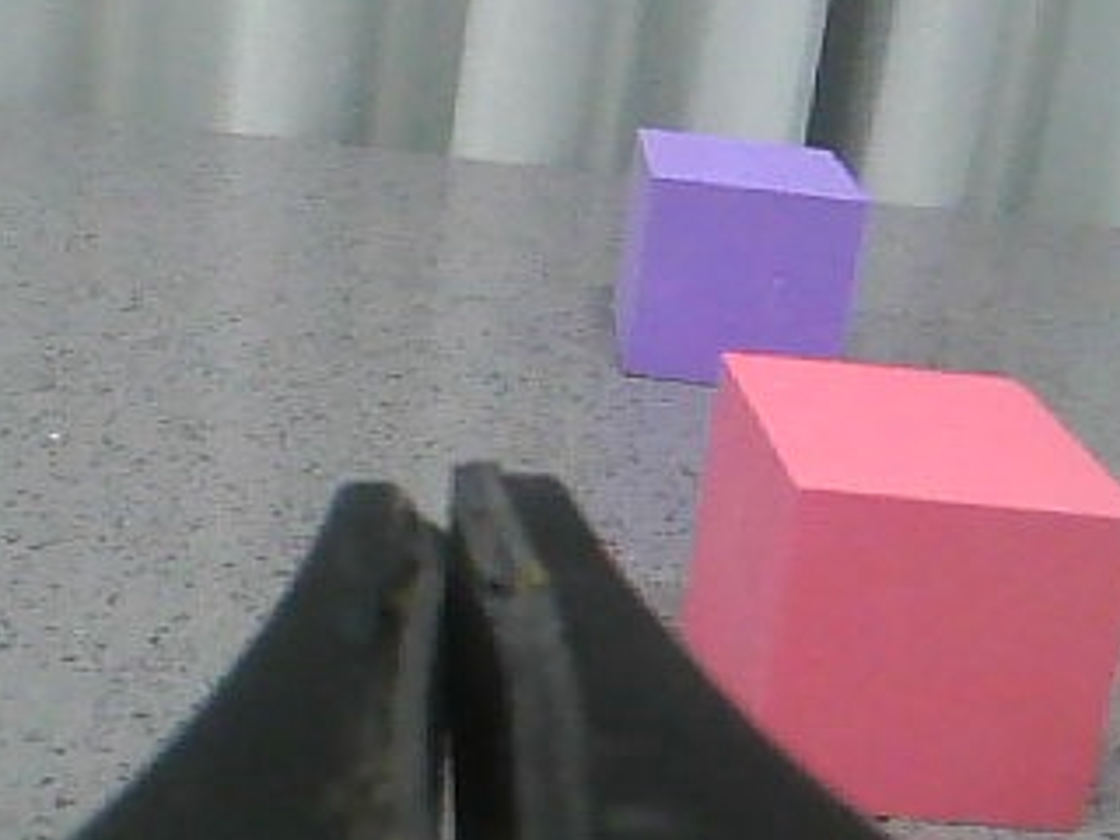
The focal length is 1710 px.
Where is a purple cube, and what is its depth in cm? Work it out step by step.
Position in the image: (743, 229)
Opposite edges: (625, 247), (850, 278)
Apparent span = sqrt((850 - 625)**2 + (278 - 247)**2) = 227 px
Physical span ~ 6.3 cm
Distance = focal length * physical span / apparent span = 1710 * 6.3 / 227 = 47.5 cm
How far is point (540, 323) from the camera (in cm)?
52.9
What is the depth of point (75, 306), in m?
0.50
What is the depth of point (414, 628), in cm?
10.2
